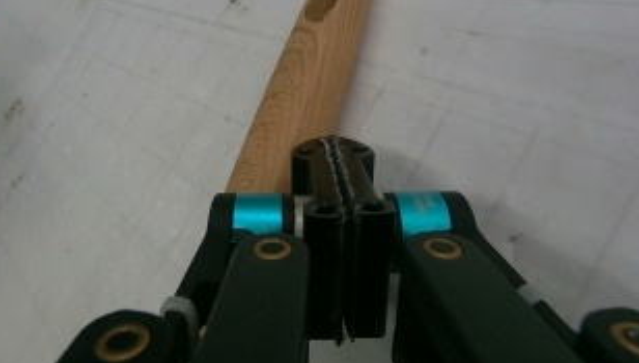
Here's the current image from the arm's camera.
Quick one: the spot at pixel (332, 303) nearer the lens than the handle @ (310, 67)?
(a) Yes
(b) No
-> (a)
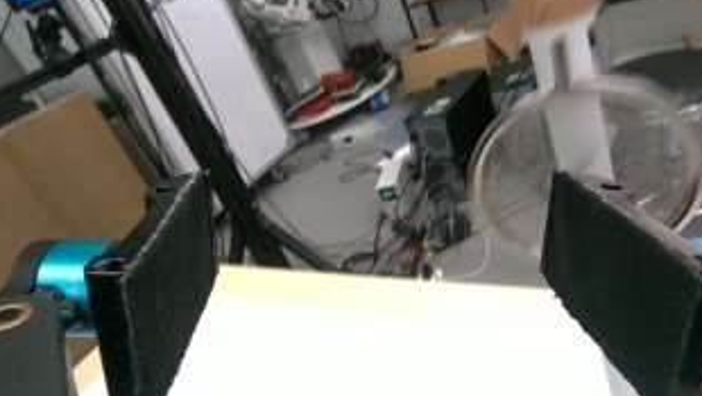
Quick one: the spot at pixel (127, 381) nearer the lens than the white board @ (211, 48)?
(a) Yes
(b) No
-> (a)
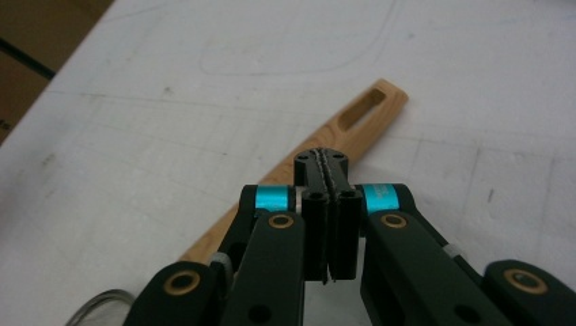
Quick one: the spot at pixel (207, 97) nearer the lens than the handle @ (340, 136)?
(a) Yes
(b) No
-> (b)
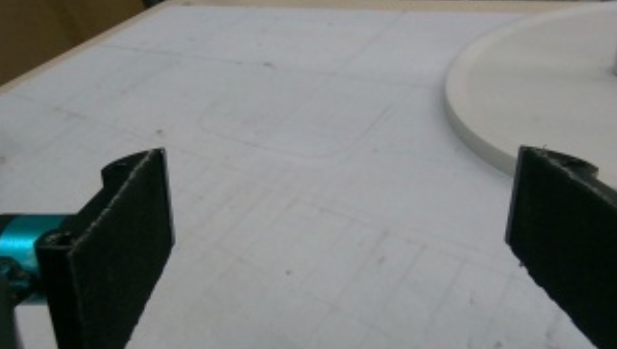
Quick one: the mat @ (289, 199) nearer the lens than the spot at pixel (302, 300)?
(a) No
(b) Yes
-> (a)
